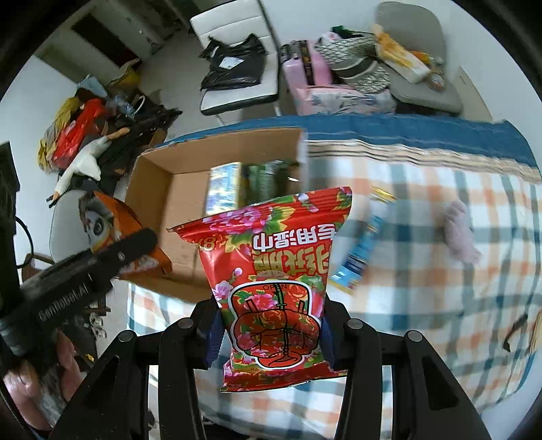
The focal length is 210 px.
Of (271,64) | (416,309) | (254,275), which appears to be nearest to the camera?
(254,275)

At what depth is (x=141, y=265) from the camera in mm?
144

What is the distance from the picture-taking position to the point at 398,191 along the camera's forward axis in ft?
0.984

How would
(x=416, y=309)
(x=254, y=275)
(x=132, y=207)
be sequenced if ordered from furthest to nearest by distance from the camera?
1. (x=132, y=207)
2. (x=416, y=309)
3. (x=254, y=275)

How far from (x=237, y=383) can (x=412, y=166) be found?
0.397 m

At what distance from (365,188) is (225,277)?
1.016 ft

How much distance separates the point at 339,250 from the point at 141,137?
1.927 m

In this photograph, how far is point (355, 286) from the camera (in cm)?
29.5

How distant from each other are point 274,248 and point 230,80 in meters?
1.082

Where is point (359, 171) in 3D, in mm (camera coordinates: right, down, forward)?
(157, -100, 327)

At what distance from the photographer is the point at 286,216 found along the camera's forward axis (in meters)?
0.083

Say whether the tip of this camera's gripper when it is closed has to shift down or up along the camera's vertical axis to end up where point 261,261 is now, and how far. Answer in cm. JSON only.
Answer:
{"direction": "up", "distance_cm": 2.4}

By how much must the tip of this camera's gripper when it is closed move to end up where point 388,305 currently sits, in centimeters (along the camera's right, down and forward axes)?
(18.7, 8.3, 14.4)

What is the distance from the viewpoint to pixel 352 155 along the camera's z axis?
336 mm

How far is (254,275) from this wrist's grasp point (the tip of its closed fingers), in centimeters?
4.9

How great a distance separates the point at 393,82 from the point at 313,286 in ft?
3.428

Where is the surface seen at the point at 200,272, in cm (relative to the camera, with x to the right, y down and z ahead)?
(-12.8, 8.2, 37.3)

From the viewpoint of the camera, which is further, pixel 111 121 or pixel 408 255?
pixel 111 121

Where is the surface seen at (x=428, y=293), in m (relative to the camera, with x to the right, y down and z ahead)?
(0.258, 0.104, 0.253)

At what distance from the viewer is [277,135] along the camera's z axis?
28.7 cm

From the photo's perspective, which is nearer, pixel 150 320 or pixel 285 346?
pixel 285 346

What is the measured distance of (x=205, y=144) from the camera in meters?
0.321

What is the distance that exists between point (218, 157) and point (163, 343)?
351 millimetres

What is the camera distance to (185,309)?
351mm

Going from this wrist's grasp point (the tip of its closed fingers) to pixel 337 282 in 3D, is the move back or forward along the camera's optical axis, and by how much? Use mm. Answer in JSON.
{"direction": "forward", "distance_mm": 170}

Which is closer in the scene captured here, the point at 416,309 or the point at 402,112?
the point at 416,309

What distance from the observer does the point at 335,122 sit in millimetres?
364
